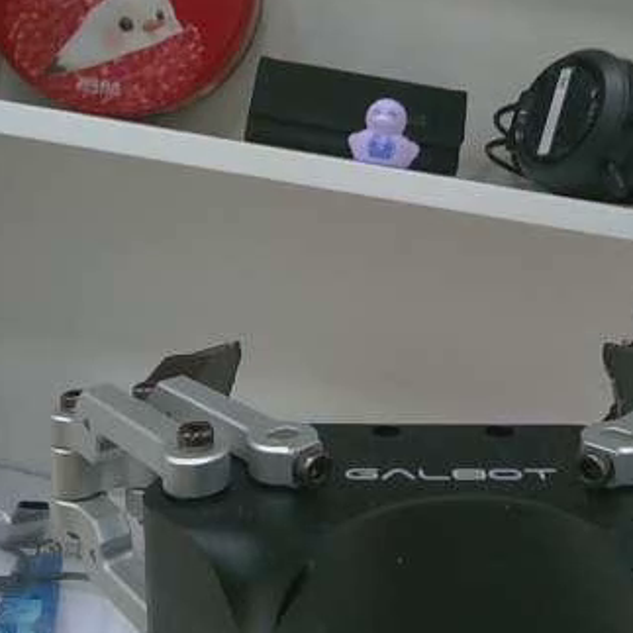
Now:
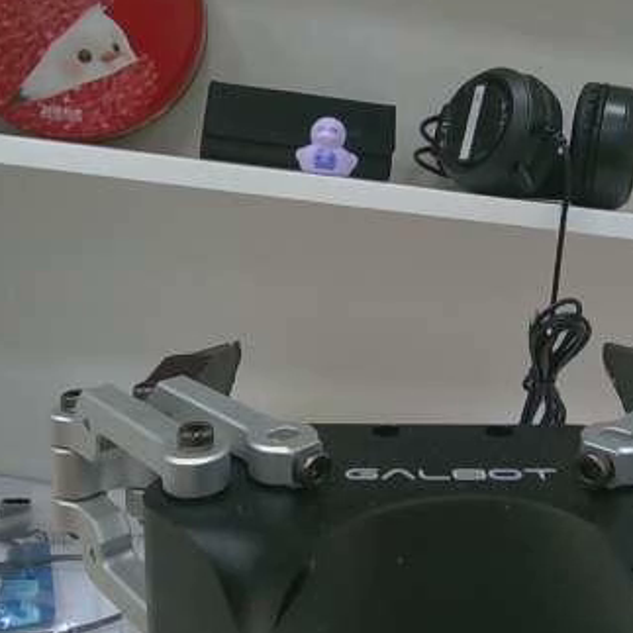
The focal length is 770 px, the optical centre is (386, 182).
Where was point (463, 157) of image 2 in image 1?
[542, 152]
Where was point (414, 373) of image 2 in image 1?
[475, 393]
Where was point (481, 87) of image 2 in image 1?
[567, 71]
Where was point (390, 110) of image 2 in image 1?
[461, 96]
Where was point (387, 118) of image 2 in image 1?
[456, 105]
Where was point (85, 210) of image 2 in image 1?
[124, 194]
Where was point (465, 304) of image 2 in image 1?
[536, 320]
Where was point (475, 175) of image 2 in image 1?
[555, 173]
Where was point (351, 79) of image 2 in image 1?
[420, 61]
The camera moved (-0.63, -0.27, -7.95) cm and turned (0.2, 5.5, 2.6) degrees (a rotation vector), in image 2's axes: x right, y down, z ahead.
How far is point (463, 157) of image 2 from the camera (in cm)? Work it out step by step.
In image 1: (542, 152)
Lens distortion: small
Without the rotation = (542, 152) rotated by (-0.2, -5.5, -2.6) degrees = (465, 150)
Parallax in y = 150 - 157 = -7 px, too small to triangulate
Estimated depth ≈ 58.5 cm
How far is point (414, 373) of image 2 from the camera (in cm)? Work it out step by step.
In image 1: (475, 393)
Lens distortion: small
Without the rotation = (475, 393) rotated by (-0.2, -5.5, -2.6) degrees = (410, 392)
Parallax in y = 392 - 373 = 19 px
Pixels from centre = 392 - 182 = 210 px
Depth = (focal length × move down - pixels from centre × move ahead) / parallax = (770 × (-0.27) - 210 × (-7.95)) / 19 = (-207.9 - (-1669.5)) / 19 = 1461.6 / 19 = 76.9 cm
